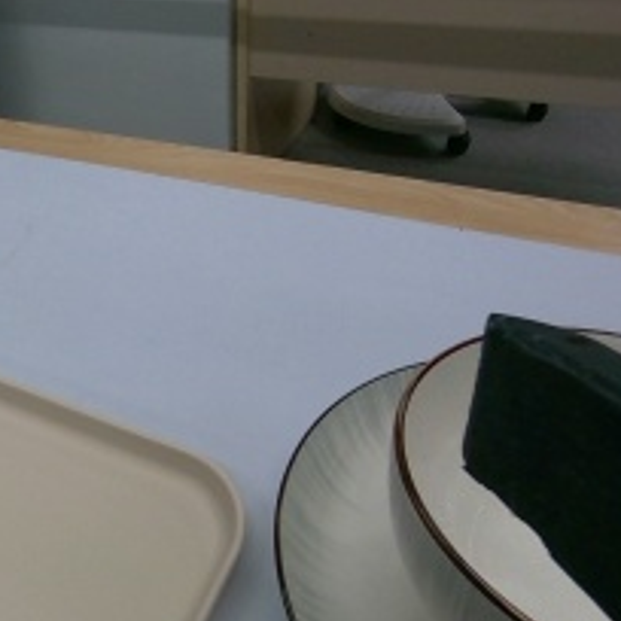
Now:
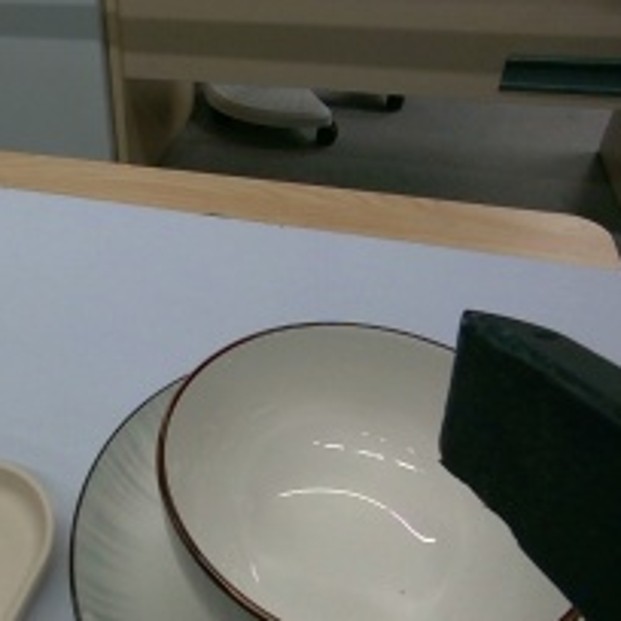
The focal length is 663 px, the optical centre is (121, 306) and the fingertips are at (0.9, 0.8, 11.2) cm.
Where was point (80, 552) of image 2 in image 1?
[285, 547]
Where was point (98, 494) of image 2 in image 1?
[298, 490]
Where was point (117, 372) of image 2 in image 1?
[292, 367]
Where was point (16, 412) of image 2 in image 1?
[190, 398]
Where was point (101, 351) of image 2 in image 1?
[274, 343]
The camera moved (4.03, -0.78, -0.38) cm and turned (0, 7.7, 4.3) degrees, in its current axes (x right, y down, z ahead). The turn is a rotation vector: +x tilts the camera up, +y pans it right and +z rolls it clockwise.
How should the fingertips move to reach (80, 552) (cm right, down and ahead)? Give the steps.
Match in image 1: (285, 547)
Lens distortion: small
Corrected for the turn = (285, 547) rotated by (0, -7.7, -4.3) degrees = (210, 532)
Shift in x = 210 - 80 = 130 px
Pixels from centre = 210 - 121 = 89 px
Depth = (focal length * move right - pixels from centre * move ahead) / shift = (663 * 4.03 - 89 * (-0.38)) / 130 = (2671.89 - (-33.82)) / 130 = 2705.71 / 130 = 20.8 cm
Right of the camera = (x - centre x) * depth / focal length = (80 - 121) * 20.8 / 663 = -1.3 cm
Down from the camera = (y - centre y) * depth / focal length = (552 - 306) * 20.8 / 663 = 7.7 cm
From the fingertips = (right, down, depth) - fingertips = (-1.3, 7.7, 20.8) - (0.9, 0.8, 11.2) = (-2.2, 6.9, 9.6) cm
Would the fingertips close on that exact spot? no
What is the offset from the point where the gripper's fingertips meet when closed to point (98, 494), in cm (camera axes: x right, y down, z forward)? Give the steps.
Match in image 1: (298, 490)
Lens distortion: small
Corrected for the turn = (298, 490) rotated by (0, -7.7, -4.3) degrees = (218, 475)
Shift in x = 218 - 98 = 120 px
Pixels from centre = 218 - 121 = 97 px
Depth = (focal length * move right - pixels from centre * move ahead) / shift = (663 * 4.03 - 97 * (-0.38)) / 120 = (2671.89 - (-36.86)) / 120 = 2708.75 / 120 = 22.6 cm
Right of the camera = (x - centre x) * depth / focal length = (98 - 121) * 22.6 / 663 = -0.8 cm
Down from the camera = (y - centre y) * depth / focal length = (494 - 306) * 22.6 / 663 = 6.4 cm
From the fingertips = (right, down, depth) - fingertips = (-0.8, 6.4, 22.6) - (0.9, 0.8, 11.2) = (-1.7, 5.6, 11.4) cm
Would the fingertips close on that exact spot? no
